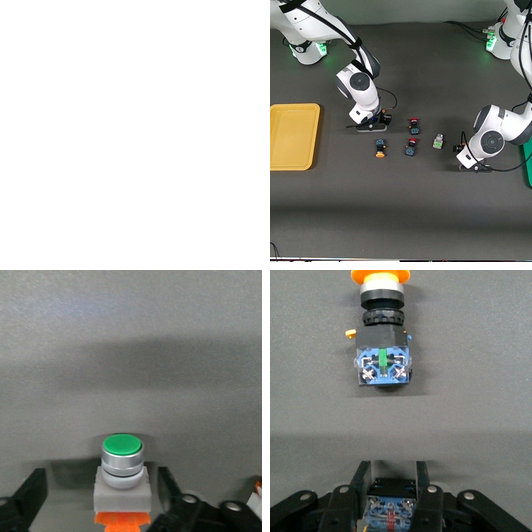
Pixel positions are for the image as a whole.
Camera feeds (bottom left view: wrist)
Operator: In gripper terms, how much left/right and up/down until the tool tip points at the green button at (122, 467) in cm? Round it. Leave out the unit. Count right and up as positive.
Robot: (+1, +3)
Operator: What's the depth of the green button at (122, 467) in this frame in cm? Round it. Leave out the unit.
Robot: 13
